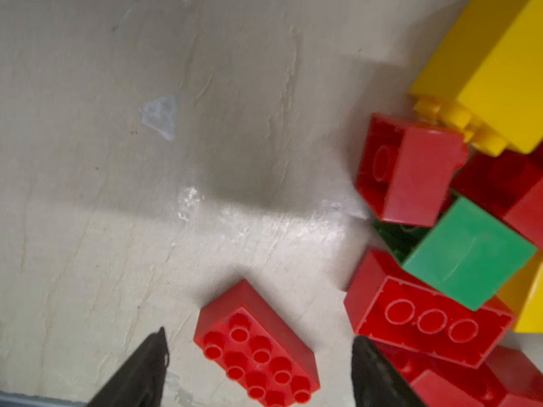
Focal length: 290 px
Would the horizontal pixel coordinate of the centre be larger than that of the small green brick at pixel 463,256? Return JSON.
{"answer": "no"}

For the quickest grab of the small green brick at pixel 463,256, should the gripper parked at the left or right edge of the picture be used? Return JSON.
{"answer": "right"}

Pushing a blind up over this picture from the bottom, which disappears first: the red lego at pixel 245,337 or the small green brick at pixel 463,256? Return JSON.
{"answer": "the red lego"}

